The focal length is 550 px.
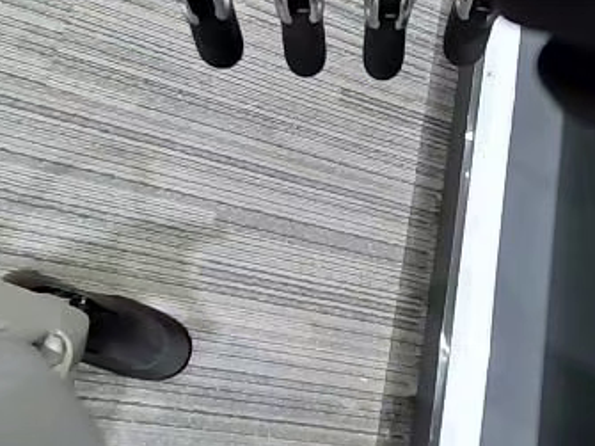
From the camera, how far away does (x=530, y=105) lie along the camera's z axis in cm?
58.3

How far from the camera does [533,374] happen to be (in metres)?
0.548

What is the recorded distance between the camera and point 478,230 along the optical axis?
54.7 centimetres

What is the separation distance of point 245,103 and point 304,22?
0.505 meters

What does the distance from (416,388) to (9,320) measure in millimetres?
499

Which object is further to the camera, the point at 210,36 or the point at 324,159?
the point at 324,159

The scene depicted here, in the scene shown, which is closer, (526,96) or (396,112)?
(526,96)

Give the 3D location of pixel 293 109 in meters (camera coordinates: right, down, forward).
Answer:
(-0.004, -0.141, 0.686)

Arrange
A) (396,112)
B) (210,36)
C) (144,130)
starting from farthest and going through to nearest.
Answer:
(396,112), (144,130), (210,36)

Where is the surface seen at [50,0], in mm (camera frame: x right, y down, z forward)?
(-262, -241, 636)

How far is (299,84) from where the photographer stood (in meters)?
0.691

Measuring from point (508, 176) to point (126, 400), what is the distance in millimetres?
459

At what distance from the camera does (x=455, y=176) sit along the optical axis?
61.8 centimetres

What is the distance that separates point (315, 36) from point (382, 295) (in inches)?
21.08

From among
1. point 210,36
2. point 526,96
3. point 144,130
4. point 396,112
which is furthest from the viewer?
point 396,112

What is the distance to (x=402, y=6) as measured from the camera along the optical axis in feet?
0.496

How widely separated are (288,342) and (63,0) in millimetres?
450

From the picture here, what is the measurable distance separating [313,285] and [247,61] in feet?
0.924

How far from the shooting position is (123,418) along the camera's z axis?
2.006 feet

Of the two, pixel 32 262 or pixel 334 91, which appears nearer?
pixel 32 262

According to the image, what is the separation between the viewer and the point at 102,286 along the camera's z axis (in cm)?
61.9

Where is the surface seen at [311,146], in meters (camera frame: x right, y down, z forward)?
(0.018, -0.095, 0.687)

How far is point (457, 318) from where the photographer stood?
1.771 ft
